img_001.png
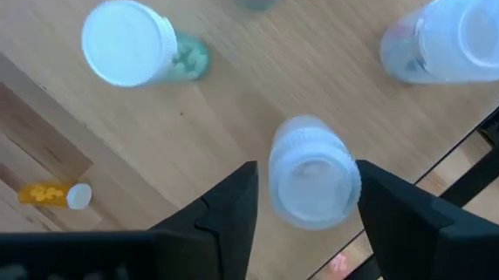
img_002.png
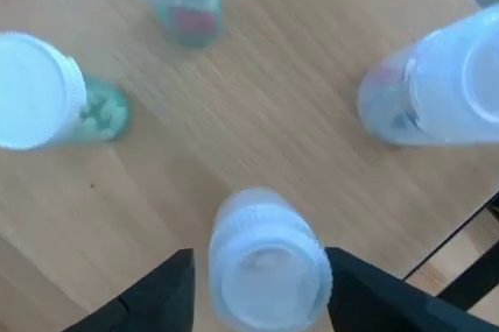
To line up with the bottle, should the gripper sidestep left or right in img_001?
right
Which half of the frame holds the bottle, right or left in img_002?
right
